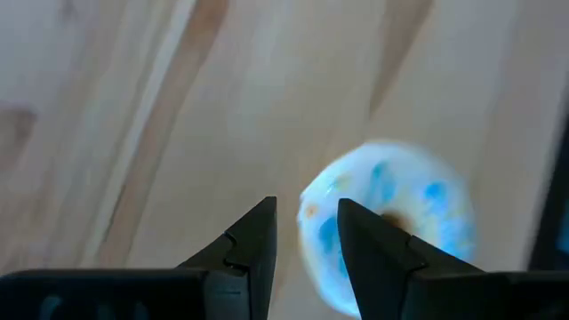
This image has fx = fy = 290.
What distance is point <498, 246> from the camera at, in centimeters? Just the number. 17.2
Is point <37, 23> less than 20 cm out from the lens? Yes
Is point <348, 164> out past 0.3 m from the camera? No
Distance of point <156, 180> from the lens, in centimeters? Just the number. 13.6
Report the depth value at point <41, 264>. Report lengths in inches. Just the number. 5.0
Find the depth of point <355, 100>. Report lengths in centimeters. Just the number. 15.7
